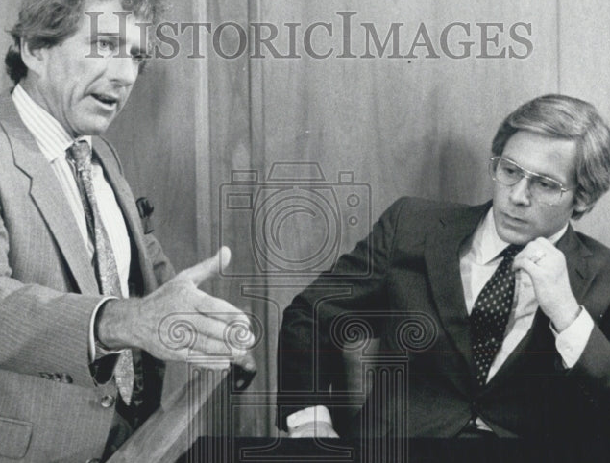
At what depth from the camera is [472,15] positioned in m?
2.23

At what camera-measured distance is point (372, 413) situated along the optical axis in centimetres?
224

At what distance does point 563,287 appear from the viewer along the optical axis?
7.24 feet

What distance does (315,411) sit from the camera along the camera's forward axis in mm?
2244

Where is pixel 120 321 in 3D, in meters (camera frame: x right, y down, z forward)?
(-0.36, 0.18, 2.13)

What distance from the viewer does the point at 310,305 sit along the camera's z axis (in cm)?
224

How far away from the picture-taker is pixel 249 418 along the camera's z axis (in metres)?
2.25

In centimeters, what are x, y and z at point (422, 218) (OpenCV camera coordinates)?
(24, -3, 224)

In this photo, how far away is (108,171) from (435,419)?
84cm

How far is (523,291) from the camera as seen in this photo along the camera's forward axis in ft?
7.30

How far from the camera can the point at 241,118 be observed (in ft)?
7.37

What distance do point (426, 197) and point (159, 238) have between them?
553 mm

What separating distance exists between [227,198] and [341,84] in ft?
1.09

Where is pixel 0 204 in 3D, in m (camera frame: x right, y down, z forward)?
(-0.59, -0.05, 2.12)

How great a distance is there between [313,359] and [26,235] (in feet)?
2.06

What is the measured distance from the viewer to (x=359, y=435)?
223 centimetres

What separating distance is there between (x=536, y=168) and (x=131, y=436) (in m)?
0.99

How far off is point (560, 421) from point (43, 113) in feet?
3.99
